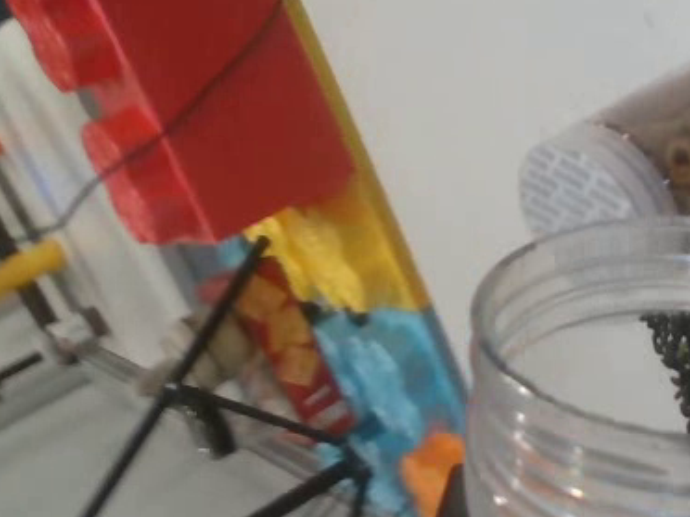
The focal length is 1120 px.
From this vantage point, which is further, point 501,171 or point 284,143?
point 284,143

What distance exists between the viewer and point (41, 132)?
1.647 meters

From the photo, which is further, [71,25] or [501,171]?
[71,25]

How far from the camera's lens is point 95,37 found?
93.3 centimetres

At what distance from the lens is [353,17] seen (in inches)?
26.88

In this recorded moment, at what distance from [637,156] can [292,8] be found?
0.667 m

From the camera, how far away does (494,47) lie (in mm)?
571

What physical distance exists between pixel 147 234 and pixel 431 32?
443 mm

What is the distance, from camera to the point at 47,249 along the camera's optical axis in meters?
2.025

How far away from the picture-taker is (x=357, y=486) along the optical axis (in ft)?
3.783

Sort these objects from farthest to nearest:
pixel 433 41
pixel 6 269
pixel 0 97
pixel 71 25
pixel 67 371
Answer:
pixel 67 371, pixel 6 269, pixel 0 97, pixel 71 25, pixel 433 41

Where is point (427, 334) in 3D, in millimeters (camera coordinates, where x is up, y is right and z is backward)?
(-71, 77, -1046)

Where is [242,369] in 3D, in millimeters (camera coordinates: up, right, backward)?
(-121, -111, -1224)

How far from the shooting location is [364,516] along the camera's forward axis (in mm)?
1367

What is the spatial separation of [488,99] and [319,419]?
2.153ft

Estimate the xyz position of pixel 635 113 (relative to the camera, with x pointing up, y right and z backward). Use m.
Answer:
(0.047, 0.094, -0.362)

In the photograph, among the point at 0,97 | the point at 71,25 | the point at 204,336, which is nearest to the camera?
the point at 71,25

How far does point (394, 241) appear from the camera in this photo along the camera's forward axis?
1028 millimetres

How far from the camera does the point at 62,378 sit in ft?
8.841

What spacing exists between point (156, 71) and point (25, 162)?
100.6 centimetres

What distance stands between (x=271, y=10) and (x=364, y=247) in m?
0.223

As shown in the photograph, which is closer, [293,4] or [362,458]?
[293,4]

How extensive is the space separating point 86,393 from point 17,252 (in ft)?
1.910
